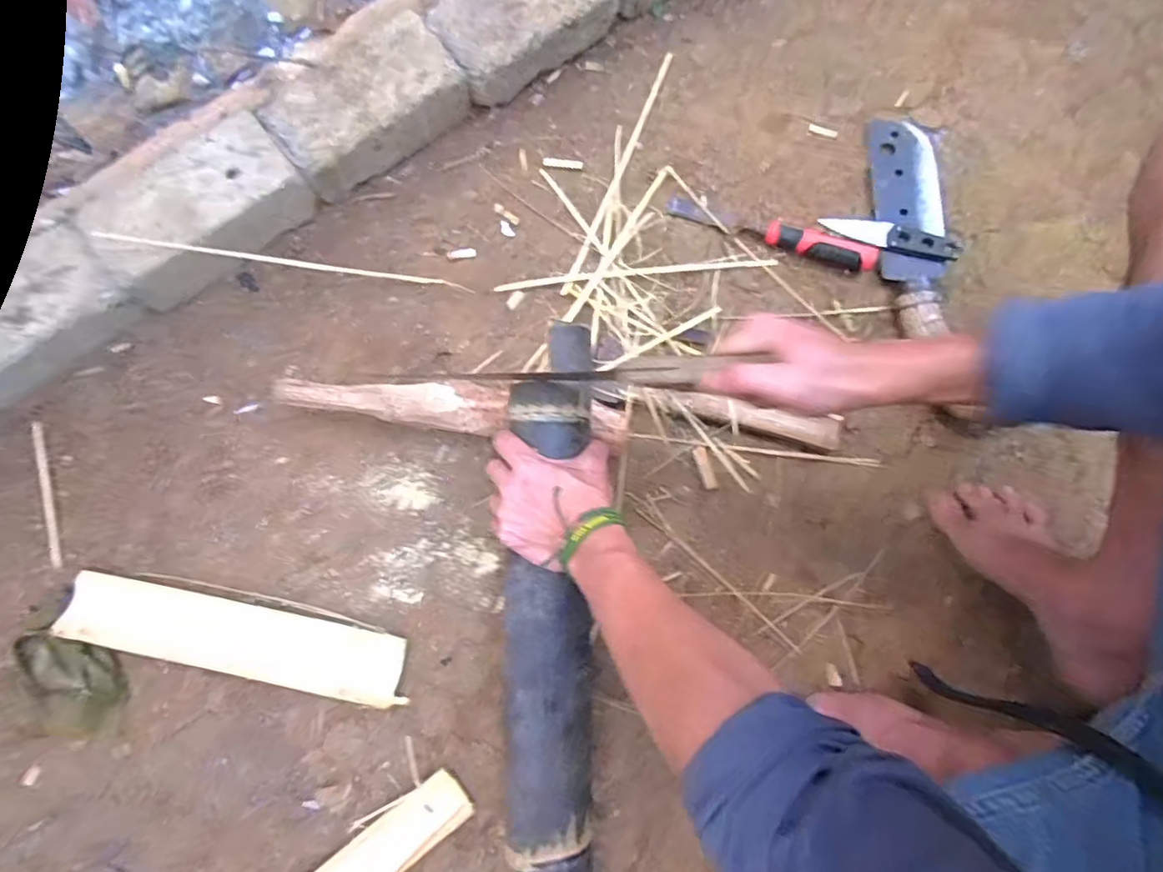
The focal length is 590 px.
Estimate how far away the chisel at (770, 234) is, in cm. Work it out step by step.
Endpoints: (668, 201), (877, 264)
Physical span ≈ 25.0 cm
Span in the image = √((877 - 668)² + (264 - 201)²) = 218 px
Depth = focal length · physical span / span in the image = 590 · 25.0 / 218 = 67.7 cm
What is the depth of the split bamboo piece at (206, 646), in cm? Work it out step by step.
Endpoints: (68, 601), (401, 676)
Physical span ≈ 34.2 cm
Span in the image = √((401 - 68)² + (676 - 601)²) = 341 px
Depth = focal length · physical span / span in the image = 590 · 34.2 / 341 = 59.2 cm
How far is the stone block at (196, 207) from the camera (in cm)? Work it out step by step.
Endpoints: (108, 270), (285, 155)
Physical span ≈ 22.5 cm
Span in the image = √((285 - 108)² + (270 - 155)²) = 211 px
Depth = focal length · physical span / span in the image = 590 · 22.5 / 211 = 62.9 cm
